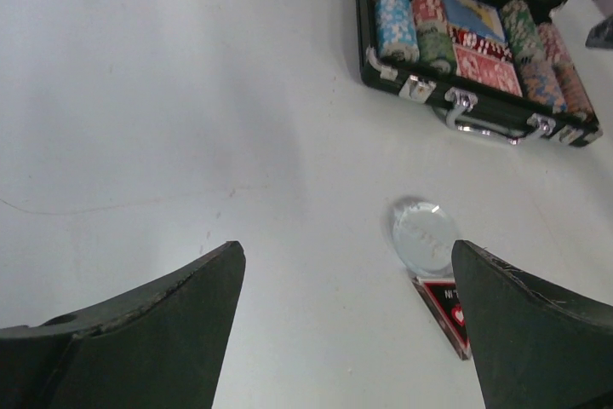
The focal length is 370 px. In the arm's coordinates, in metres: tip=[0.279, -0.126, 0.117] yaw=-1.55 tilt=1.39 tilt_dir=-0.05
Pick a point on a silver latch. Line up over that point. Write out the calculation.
Silver latch: at (416, 89)
Going straight down, the gripper lands at: (284, 307)
Offset right in the picture ≈ 0.099 m
Offset up in the picture ≈ 0.198 m
Picture right, in the arm's axes = (cos(yaw), sin(yaw)) = (cos(-1.55), sin(-1.55)) = (0.021, -1.000)
Picture up, in the arm's axes = (-sin(yaw), cos(yaw)) = (1.000, 0.021)
Move = offset right * picture right + offset up * picture up = 0.099 * (0.021, -1.000) + 0.198 * (1.000, 0.021) = (0.200, -0.095) m
Target = tip + move = (0.279, -0.126) + (0.200, -0.095) = (0.479, -0.221) m
Length of the move = sqrt(0.200^2 + (-0.095)^2) = 0.221 m
Lined up already (within 0.02 m)? 0.221 >= 0.02, so no
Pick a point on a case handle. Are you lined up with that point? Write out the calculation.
Case handle: at (464, 100)
Going straight down, the gripper lands at: (284, 307)
Offset right in the picture ≈ 0.148 m
Offset up in the picture ≈ 0.197 m
Picture right, in the arm's axes = (cos(yaw), sin(yaw)) = (cos(-1.55), sin(-1.55)) = (0.021, -1.000)
Picture up, in the arm's axes = (-sin(yaw), cos(yaw)) = (1.000, 0.021)
Move = offset right * picture right + offset up * picture up = 0.148 * (0.021, -1.000) + 0.197 * (1.000, 0.021) = (0.200, -0.144) m
Target = tip + move = (0.279, -0.126) + (0.200, -0.144) = (0.479, -0.270) m
Length of the move = sqrt(0.200^2 + (-0.144)^2) = 0.246 m
Lined up (within 0.02 m)? 0.246 >= 0.02, so no
